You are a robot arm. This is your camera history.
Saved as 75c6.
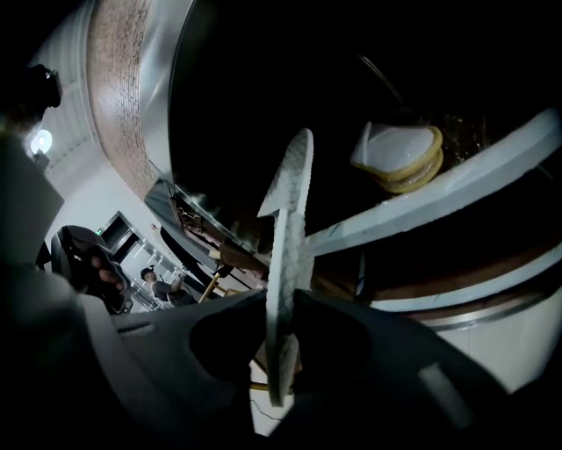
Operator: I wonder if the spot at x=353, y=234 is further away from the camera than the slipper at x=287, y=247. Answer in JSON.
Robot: {"result": true}
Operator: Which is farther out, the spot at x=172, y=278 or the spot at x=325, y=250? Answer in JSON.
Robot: {"result": "spot at x=172, y=278"}
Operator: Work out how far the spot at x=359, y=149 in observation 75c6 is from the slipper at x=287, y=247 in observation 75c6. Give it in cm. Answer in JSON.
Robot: {"result_cm": 20.9}
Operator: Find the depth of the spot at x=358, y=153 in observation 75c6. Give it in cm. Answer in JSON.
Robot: {"result_cm": 19.2}
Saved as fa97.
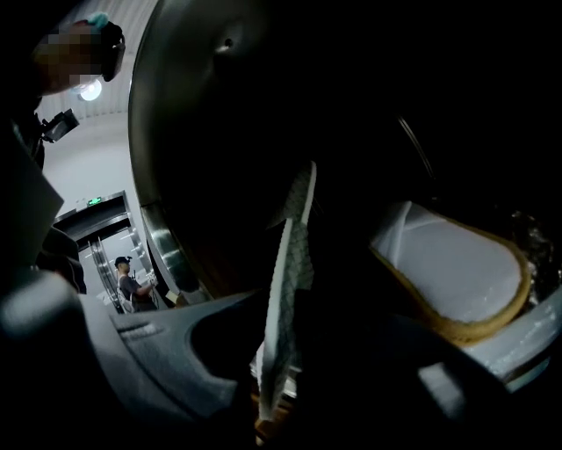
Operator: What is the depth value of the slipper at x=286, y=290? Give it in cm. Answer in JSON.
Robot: {"result_cm": 8.7}
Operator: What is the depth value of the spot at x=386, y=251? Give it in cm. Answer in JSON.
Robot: {"result_cm": 12.7}
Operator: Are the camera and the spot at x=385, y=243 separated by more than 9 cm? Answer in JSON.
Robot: {"result": true}
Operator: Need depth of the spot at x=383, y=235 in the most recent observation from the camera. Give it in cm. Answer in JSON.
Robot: {"result_cm": 14.7}
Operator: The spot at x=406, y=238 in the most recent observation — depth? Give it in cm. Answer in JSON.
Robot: {"result_cm": 11.0}
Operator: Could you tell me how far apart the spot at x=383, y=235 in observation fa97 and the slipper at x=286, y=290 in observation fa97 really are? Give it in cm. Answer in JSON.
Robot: {"result_cm": 14.3}
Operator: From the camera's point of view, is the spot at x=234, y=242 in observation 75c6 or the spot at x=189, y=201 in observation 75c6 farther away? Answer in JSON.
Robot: {"result": "spot at x=234, y=242 in observation 75c6"}
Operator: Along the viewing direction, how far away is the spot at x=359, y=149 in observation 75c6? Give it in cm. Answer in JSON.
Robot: {"result_cm": 18.6}
